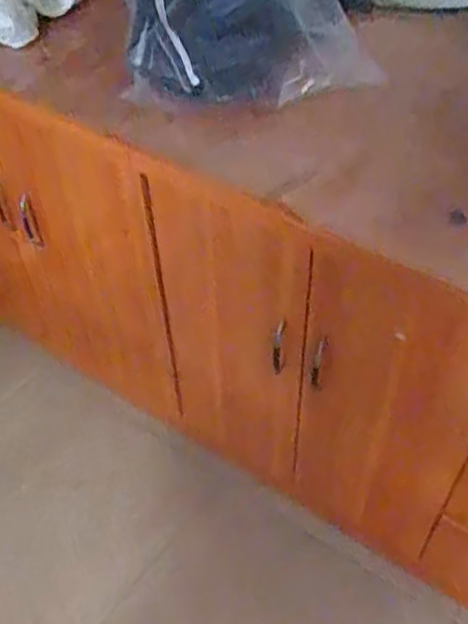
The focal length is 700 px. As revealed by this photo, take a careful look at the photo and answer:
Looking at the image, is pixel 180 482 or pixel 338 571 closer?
pixel 338 571

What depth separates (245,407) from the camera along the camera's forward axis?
1236 millimetres

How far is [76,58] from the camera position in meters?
1.147

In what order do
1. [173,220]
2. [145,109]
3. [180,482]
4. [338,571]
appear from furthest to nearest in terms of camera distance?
[180,482] → [338,571] → [173,220] → [145,109]

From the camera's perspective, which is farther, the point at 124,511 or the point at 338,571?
the point at 124,511

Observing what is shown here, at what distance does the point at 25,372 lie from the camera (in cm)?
148.1

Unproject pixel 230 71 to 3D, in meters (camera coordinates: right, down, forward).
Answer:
(-0.005, -0.307, 0.928)

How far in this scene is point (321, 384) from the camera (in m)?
1.066

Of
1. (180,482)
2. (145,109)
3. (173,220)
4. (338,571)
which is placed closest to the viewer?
(145,109)

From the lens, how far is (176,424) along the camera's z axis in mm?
1339

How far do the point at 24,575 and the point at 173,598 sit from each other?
1.095 ft

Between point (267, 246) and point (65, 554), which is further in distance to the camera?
point (65, 554)

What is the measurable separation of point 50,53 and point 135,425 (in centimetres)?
68.8

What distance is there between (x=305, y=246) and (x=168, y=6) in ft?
1.330

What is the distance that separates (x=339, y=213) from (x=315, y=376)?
1.047 feet

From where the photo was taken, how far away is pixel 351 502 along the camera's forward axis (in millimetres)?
1138

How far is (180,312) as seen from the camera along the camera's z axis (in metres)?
1.221

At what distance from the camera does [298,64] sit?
2.998 feet

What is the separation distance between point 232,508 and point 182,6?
32.65 inches

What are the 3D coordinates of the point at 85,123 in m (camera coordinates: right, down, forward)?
(-0.209, -0.264, 1.010)

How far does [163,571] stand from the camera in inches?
50.43

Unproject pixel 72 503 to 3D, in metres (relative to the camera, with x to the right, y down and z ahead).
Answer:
(-0.332, 0.394, 1.397)

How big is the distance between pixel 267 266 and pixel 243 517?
519 mm
